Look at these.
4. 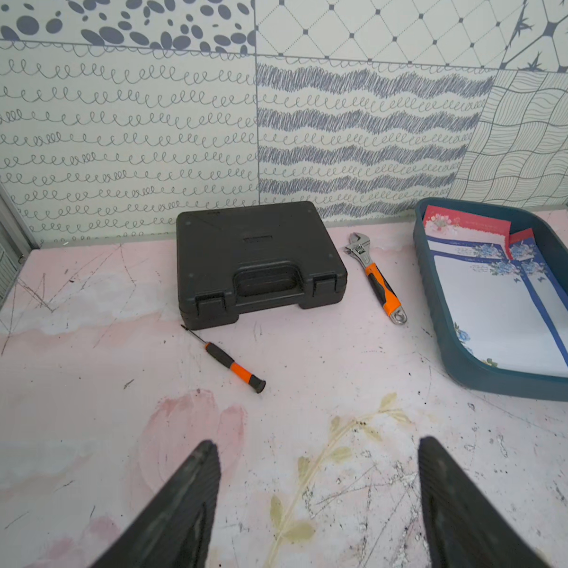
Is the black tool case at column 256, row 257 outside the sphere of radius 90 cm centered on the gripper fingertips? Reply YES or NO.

NO

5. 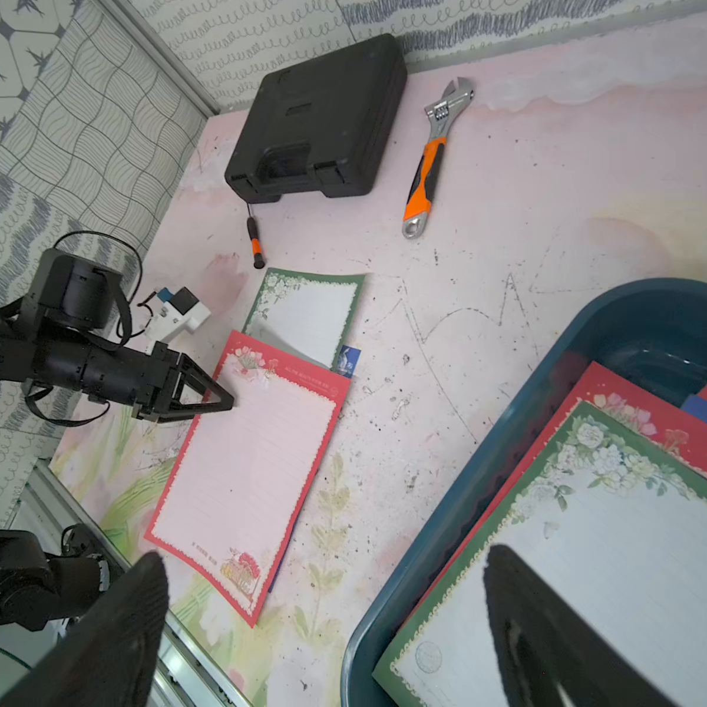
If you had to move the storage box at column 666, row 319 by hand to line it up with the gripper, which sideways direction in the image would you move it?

left

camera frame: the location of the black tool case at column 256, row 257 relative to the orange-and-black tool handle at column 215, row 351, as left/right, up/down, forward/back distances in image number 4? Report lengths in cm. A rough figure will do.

4 to the right, 11 up, 5 forward

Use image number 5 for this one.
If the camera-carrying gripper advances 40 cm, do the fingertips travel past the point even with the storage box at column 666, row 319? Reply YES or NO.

YES

